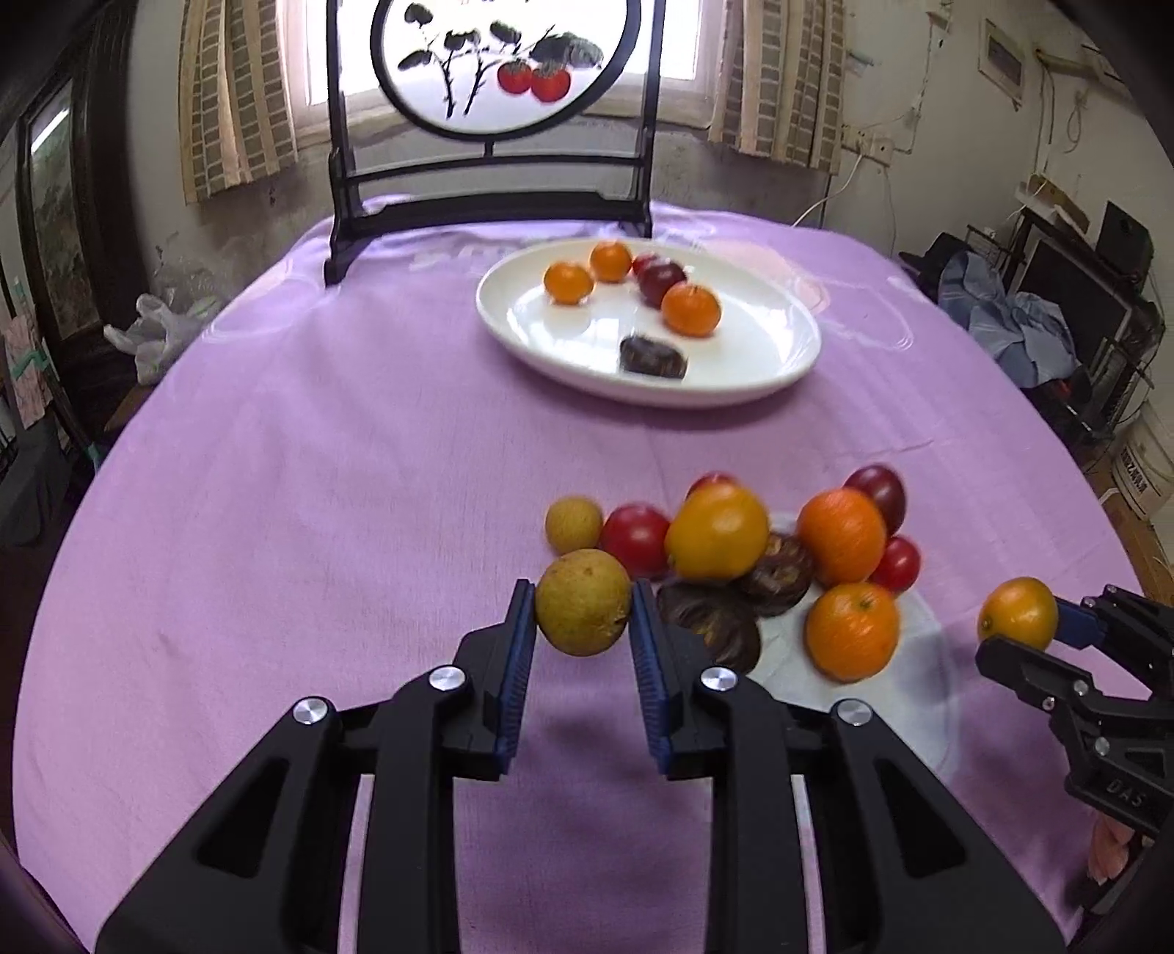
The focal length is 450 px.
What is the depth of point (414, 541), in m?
0.20
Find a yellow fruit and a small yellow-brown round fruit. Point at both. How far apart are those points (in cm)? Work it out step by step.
Yellow fruit: at (719, 531), depth ≈ 15.6 cm
Small yellow-brown round fruit: at (585, 591), depth ≈ 10.7 cm
Difference in the image plane ≈ 4.9 cm
Depth difference = 15.6 - 10.7 = 4.9 cm
Total distance = √(difference in the image plane² + depth difference²) = √(4.9² + 4.9²) = 6.9 cm
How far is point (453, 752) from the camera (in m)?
0.07
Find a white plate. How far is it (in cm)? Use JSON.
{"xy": [764, 346], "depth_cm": 31.7}
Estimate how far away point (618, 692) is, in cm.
15.8
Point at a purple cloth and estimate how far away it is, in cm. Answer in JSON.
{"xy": [328, 494], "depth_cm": 21.0}
